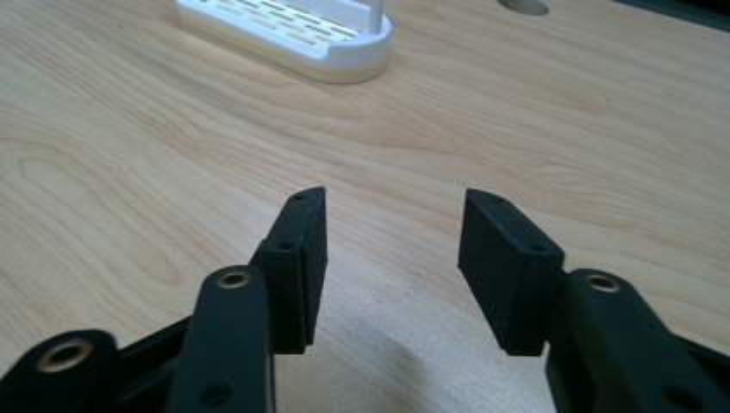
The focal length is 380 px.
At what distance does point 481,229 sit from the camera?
0.091 m

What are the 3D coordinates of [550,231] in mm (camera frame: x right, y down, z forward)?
(86, 12, 172)

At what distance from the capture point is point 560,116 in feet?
0.779

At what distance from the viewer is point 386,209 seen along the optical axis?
0.562 ft

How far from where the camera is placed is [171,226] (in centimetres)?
15.4

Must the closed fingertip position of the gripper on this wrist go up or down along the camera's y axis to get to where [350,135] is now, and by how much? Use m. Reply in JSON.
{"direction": "up", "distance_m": 0.045}

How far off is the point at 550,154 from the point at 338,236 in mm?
133

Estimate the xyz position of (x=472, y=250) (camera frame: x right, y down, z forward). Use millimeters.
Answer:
(28, 11, 97)

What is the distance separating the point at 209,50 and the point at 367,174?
0.150 metres

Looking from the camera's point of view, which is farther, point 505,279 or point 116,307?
point 116,307

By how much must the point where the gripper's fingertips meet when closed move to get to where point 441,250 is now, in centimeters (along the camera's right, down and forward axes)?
(2.4, 1.2, 4.7)

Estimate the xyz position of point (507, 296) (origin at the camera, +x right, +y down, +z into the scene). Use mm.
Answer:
(30, 19, 78)

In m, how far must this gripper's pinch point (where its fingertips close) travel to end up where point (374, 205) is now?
0.060

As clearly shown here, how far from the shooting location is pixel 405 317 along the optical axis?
138 mm

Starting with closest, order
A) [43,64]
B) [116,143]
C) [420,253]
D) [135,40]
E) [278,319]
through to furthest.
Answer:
[278,319], [420,253], [116,143], [43,64], [135,40]

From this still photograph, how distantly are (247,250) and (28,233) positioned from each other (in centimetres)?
8.5

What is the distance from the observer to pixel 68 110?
19.4 cm

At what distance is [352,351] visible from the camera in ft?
0.419

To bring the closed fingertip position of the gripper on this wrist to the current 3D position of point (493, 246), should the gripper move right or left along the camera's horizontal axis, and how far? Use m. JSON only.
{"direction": "right", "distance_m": 0.020}

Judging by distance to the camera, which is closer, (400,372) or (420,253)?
(400,372)

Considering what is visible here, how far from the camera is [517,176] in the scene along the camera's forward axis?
19.5 centimetres

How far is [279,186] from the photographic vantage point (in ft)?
0.571

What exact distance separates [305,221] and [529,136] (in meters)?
0.180

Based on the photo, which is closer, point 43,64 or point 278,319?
point 278,319

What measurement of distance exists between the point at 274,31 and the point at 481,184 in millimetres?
168

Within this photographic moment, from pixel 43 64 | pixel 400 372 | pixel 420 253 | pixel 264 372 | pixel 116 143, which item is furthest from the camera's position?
pixel 43 64
